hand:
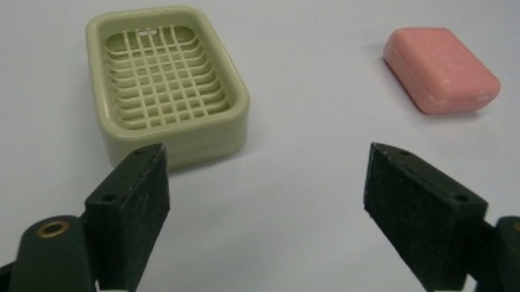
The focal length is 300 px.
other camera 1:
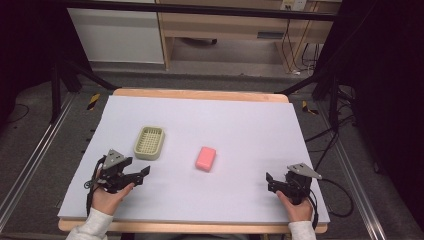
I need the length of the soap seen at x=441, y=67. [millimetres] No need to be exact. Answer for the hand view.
About 86 millimeters

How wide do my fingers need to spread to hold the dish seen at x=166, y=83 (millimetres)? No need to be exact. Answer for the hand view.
About 82 millimeters

